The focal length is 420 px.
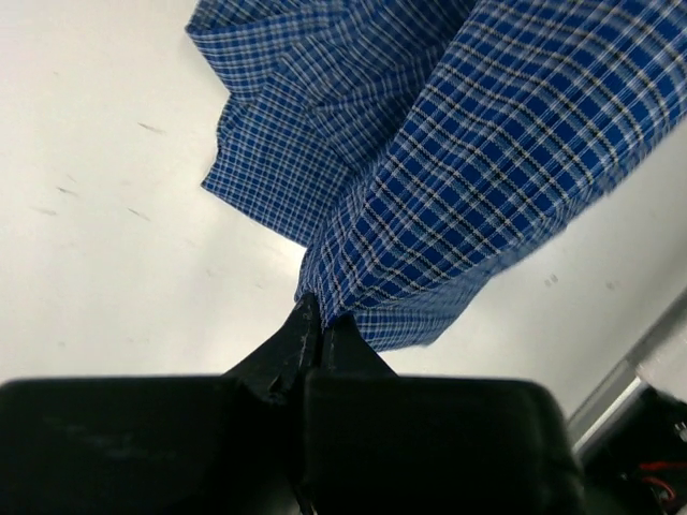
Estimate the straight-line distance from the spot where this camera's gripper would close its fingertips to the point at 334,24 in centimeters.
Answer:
17.7

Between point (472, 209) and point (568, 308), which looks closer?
point (472, 209)

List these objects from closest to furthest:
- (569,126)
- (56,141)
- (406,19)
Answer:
(569,126) → (406,19) → (56,141)

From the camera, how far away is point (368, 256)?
0.127 metres

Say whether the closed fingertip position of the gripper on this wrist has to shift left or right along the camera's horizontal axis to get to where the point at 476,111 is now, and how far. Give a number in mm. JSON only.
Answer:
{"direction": "right", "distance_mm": 45}

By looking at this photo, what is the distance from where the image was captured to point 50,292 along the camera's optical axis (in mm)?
344

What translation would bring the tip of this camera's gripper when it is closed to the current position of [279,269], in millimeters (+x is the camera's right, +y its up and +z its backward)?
(-41, 10, -163)

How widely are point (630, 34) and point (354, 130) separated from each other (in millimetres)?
163

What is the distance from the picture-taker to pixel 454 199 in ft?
0.406

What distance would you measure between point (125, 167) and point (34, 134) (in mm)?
67

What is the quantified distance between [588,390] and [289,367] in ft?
1.072

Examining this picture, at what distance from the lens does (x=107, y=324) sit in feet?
1.152

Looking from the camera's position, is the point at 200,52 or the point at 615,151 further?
the point at 200,52

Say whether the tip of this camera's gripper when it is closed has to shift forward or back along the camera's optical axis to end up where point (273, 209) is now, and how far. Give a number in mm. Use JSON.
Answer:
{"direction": "forward", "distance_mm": 139}

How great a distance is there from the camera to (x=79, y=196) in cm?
30.7

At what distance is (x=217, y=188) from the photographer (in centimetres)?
29.1

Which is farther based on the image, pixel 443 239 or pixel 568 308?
pixel 568 308

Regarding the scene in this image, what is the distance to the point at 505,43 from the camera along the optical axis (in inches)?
4.82

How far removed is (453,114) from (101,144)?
0.261 m

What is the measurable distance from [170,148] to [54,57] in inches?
3.54

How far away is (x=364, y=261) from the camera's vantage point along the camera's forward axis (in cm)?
12.7

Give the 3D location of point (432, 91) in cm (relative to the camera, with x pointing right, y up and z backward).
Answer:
(2.8, 5.4, -13.3)

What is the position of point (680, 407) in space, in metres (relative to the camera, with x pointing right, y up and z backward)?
(0.257, -0.111, -0.319)

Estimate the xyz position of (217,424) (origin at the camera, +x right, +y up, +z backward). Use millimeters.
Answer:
(-11, -14, -36)

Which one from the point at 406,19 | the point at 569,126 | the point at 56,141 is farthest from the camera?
the point at 56,141

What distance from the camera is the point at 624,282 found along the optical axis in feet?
0.951
